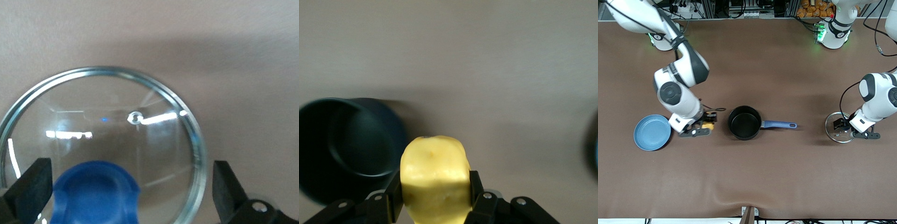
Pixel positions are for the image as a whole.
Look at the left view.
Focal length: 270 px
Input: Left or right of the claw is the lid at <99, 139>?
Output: left
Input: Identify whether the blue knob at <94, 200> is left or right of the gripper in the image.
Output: left
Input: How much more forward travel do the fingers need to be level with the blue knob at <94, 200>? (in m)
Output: 0.007 m
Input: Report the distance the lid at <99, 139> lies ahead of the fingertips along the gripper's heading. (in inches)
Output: 2.3 in
